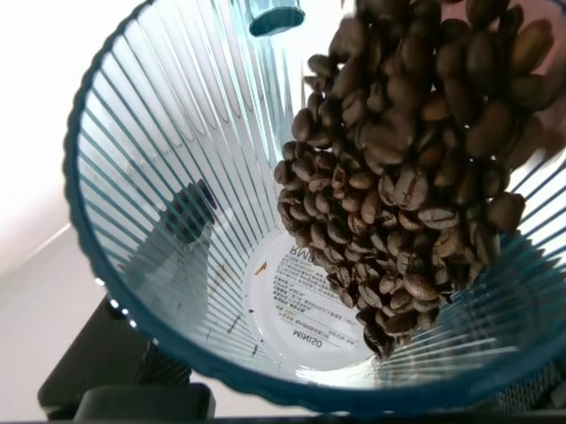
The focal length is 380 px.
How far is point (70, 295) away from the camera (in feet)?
1.74

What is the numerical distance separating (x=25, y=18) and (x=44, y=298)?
0.36m

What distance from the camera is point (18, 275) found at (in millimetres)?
551

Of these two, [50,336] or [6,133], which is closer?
[6,133]

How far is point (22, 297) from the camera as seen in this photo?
0.53 metres

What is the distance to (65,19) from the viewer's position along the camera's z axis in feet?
1.15

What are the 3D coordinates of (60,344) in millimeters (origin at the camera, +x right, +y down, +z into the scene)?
(-283, 169, 490)

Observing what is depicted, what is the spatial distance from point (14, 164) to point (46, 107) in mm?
86

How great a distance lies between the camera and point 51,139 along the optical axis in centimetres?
44.3

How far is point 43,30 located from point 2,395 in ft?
1.38

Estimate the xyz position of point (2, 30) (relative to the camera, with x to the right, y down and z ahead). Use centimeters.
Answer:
(-24.2, -15.7, 33.2)

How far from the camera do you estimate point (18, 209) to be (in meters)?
0.49

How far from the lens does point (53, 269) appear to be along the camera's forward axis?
551 mm

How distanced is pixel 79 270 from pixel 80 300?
44mm

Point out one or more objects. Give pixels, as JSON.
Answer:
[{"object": "cup", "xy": [239, 206]}, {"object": "solid", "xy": [419, 177]}]

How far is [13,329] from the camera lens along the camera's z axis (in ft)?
1.67
